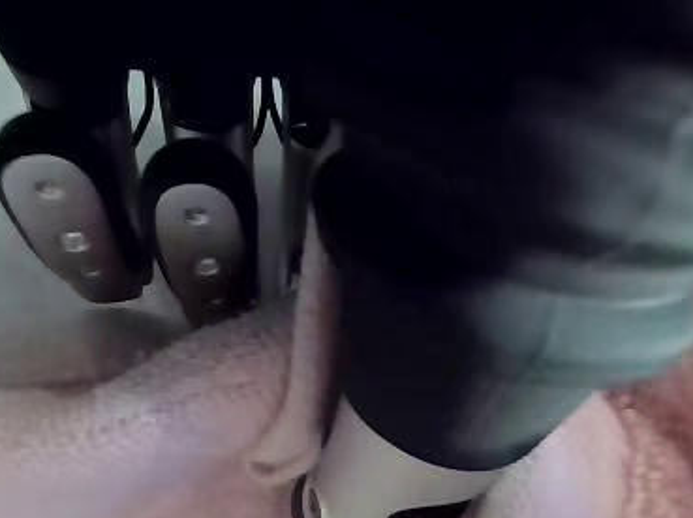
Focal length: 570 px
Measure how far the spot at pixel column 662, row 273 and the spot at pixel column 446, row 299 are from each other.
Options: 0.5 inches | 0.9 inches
0.9 inches
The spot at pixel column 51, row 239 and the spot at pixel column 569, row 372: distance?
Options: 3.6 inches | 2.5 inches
3.6 inches
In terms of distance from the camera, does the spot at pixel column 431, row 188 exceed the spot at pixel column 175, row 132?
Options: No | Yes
No
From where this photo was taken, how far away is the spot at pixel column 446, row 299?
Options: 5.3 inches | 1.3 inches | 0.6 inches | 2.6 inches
2.6 inches
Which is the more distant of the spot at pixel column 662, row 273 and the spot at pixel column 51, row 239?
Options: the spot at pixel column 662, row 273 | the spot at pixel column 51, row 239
the spot at pixel column 51, row 239
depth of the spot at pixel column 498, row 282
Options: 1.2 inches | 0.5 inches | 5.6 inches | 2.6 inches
2.6 inches
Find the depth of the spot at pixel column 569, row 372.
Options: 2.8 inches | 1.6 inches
2.8 inches
